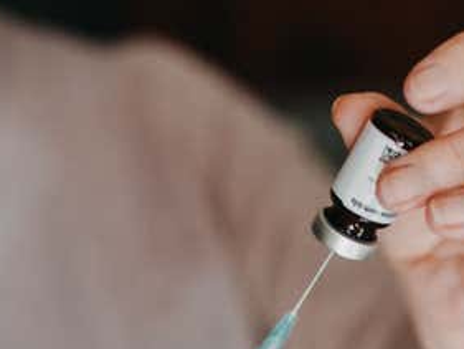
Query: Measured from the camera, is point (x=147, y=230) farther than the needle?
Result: yes
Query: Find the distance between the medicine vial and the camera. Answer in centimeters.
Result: 42.2
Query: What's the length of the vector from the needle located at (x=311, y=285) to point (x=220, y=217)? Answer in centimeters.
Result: 21.5
